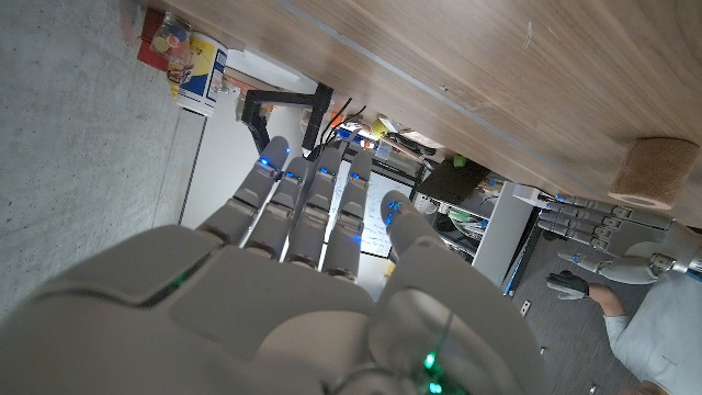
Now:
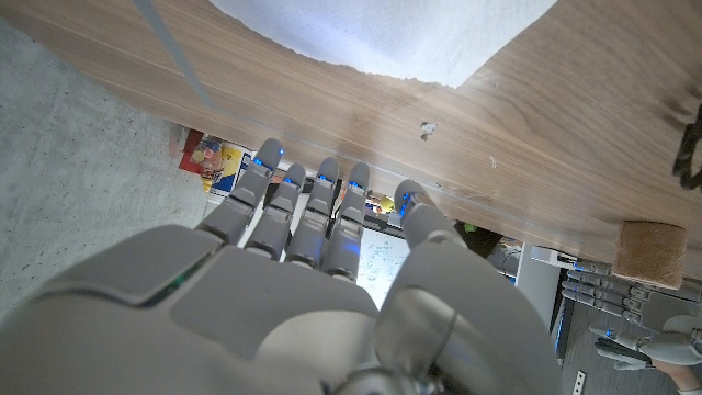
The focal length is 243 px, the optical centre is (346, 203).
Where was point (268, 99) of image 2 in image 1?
out of view
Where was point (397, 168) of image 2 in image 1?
[403, 59]
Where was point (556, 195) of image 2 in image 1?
[580, 99]
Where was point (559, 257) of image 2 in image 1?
[540, 195]
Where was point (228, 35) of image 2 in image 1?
out of view
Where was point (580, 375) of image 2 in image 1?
[526, 304]
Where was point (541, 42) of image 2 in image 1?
out of view
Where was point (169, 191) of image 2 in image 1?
[129, 89]
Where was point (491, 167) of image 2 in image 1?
[522, 47]
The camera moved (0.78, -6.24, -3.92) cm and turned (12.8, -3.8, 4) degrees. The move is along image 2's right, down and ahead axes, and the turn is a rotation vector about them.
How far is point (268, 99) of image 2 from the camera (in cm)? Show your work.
In image 1: out of view, so can't triangulate
Depth by eye ≈ 30.4 cm
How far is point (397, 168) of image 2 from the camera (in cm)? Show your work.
In image 1: (403, 59)
Lens distortion: small, but non-square pixels can throw off triangulation
Depth by eye ≈ 43.1 cm
